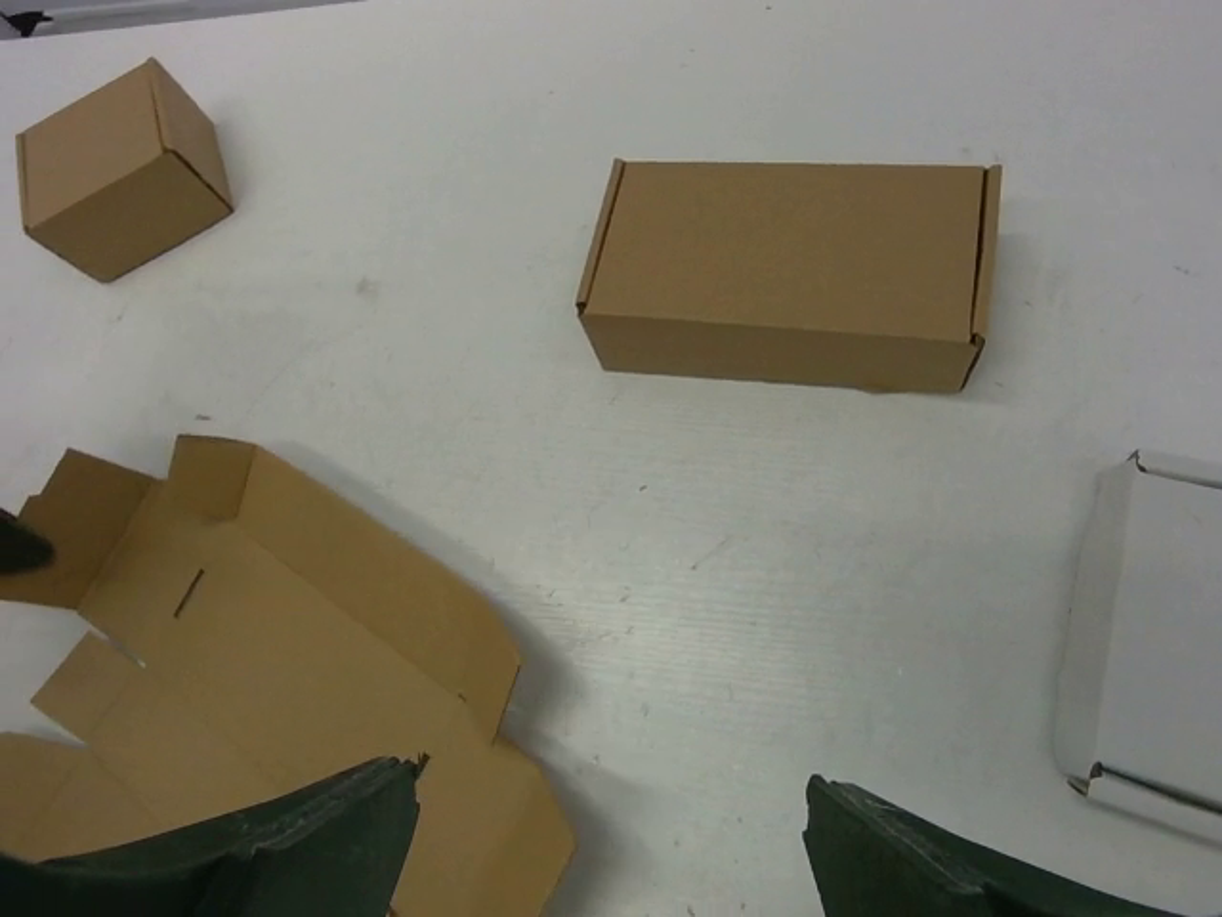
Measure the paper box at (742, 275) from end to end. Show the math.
Actual size ≈ 16.9 cm
Edges: (585, 273), (990, 279)
Size in pixels = sqrt((990 - 585)^2 + (279 - 273)^2) = 405 px
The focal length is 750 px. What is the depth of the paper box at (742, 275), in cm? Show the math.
Depth = focal length * actual size / size in pixels = 750 * 16.9 / 405 = 31.3 cm
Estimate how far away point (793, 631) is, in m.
0.320
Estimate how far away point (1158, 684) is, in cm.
26.0
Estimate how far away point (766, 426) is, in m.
0.352
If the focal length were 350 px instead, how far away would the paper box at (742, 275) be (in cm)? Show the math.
Depth = focal length * actual size / size in pixels = 350 * 16.9 / 405 = 14.6 cm
